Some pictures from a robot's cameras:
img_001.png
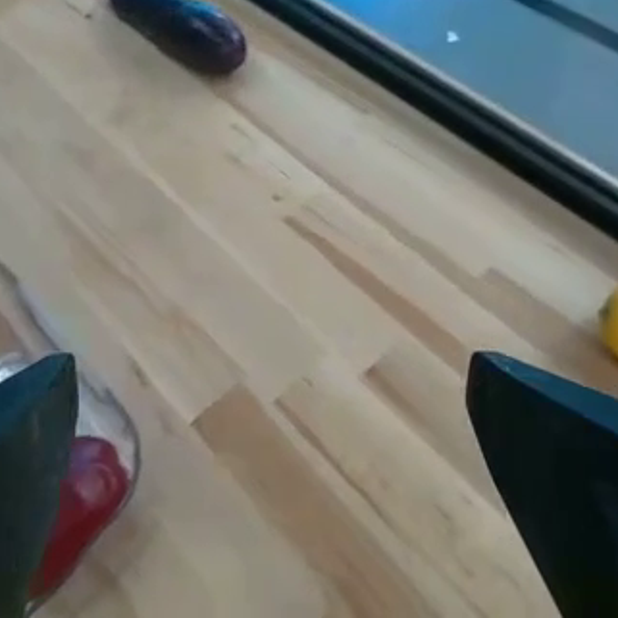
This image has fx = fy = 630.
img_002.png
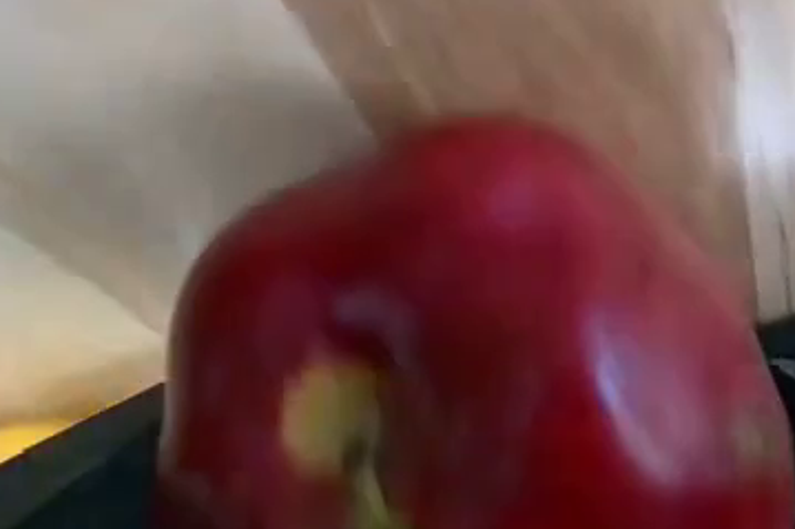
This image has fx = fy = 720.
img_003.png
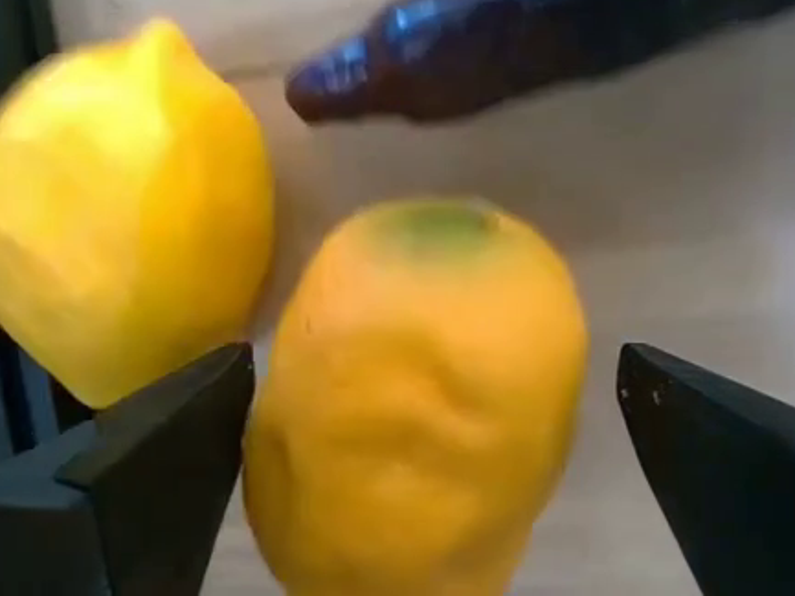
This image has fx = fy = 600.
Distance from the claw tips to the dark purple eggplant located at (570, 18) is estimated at 2.5 inches.
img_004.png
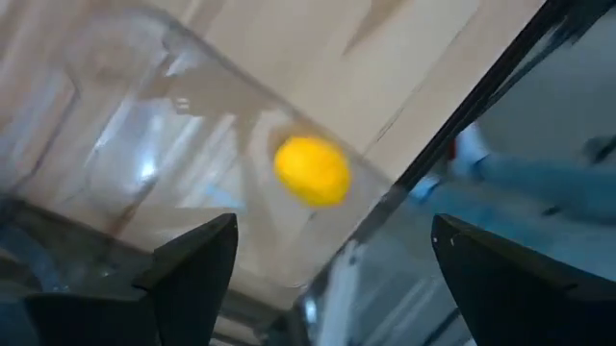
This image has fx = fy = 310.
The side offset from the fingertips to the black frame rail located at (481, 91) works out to 6.3 inches to the right.
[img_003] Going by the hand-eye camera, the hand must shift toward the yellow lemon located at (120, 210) up.
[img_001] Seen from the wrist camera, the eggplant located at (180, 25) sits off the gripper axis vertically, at 2.6 inches up.
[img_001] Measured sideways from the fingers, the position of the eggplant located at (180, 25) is 1.9 inches to the left.
